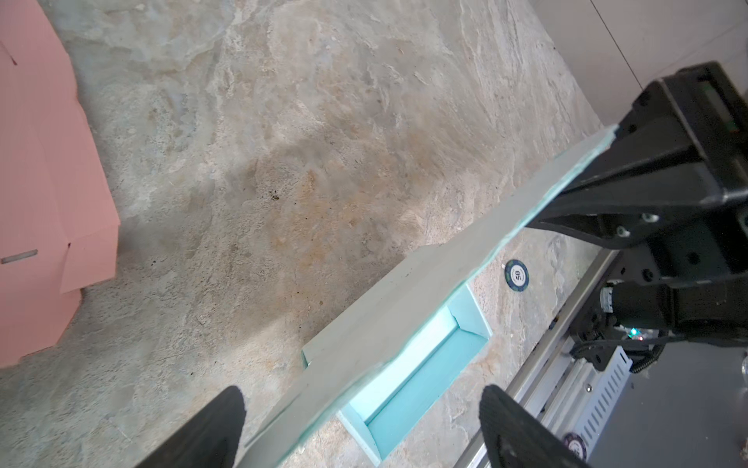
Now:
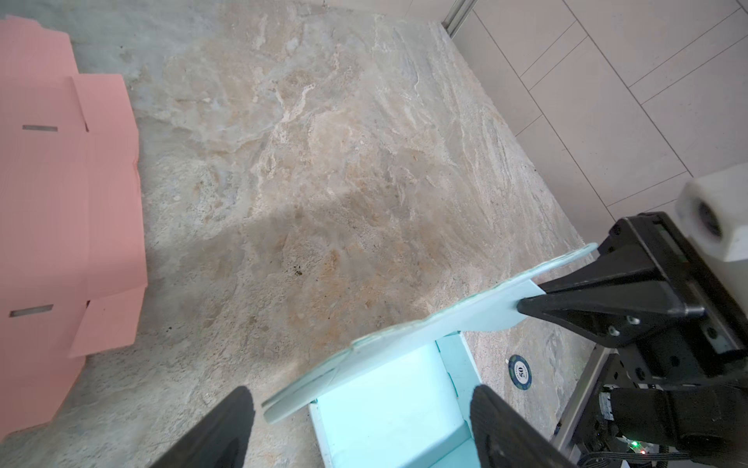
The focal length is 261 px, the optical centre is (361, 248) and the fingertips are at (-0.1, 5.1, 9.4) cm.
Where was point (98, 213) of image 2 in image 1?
[53, 156]
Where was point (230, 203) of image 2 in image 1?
[191, 130]
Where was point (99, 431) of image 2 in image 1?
[111, 351]
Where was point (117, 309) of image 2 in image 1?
[96, 248]
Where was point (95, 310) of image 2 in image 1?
[76, 251]
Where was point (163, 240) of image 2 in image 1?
[128, 177]
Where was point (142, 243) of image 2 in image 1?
[105, 183]
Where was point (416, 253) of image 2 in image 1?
[403, 164]
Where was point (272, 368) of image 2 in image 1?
[259, 290]
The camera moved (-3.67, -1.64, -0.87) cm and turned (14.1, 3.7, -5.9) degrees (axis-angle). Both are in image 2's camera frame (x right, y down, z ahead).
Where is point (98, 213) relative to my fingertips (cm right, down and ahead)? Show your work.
Same point in image 1: (53, 156)
Lens distortion: small
Corrected for the turn = (53, 156) rotated by (-14.1, -3.7, 5.9) degrees = (42, 188)
Disparity in x = 42 - 98 = -56 px
Pixels from centre = 42 - 361 = -319 px
Depth = (focal length * move right - pixels from centre * move ahead) / disparity = (261 * (-3.67) - (-319) * (-0.87)) / (-56) = (-957.87 - 277.53) / (-56) = -1235.4 / (-56) = 22.1 cm
Right of the camera = (x - centre x) * depth / focal length = (98 - 361) * 22.1 / 261 = -22.3 cm
Down from the camera = (y - centre y) * depth / focal length = (213 - 248) * 22.1 / 261 = -3.0 cm
From the fingertips = (right, down, depth) - fingertips = (-22.3, -3.0, 22.1) - (-0.1, 5.1, 9.4) = (-22.2, -8.1, 12.7) cm
Between the fingers? no
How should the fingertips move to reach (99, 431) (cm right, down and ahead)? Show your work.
Same point in image 1: (111, 351)
Lens distortion: small, but non-square pixels can throw off triangulation
Depth by eye: about 17.4 cm
Right of the camera: about -17.6 cm
Down from the camera: about 11.4 cm
From the fingertips = (right, down, depth) - fingertips = (-17.6, 11.4, 17.4) - (-0.1, 5.1, 9.4) = (-17.5, 6.3, 8.0) cm
Between the fingers? no
